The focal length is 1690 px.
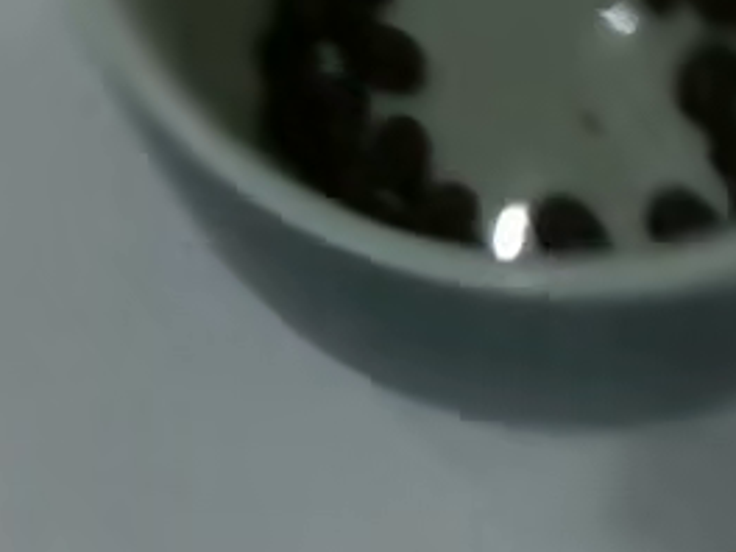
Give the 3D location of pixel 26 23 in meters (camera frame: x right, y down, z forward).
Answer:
(-0.045, -0.033, 0.223)

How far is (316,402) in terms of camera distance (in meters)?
0.215

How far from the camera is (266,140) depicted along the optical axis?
0.218 metres

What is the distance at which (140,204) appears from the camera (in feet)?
0.720

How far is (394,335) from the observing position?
0.700ft

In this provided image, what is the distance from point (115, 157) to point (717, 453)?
0.085 meters

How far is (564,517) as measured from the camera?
0.210 metres

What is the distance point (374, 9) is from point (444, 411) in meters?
0.053

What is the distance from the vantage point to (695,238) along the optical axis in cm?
20.8

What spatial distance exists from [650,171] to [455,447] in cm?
4.2

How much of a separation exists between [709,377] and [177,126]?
2.92 inches

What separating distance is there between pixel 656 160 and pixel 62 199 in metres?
0.077

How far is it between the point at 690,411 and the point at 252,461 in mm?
55

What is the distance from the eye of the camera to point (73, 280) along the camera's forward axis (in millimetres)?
220

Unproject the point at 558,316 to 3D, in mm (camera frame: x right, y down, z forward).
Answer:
(23, 5, 208)

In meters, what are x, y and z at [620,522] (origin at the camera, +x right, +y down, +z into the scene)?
(0.031, 0.030, 0.210)

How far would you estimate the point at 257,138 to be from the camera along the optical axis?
0.218 meters

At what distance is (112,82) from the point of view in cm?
22.1
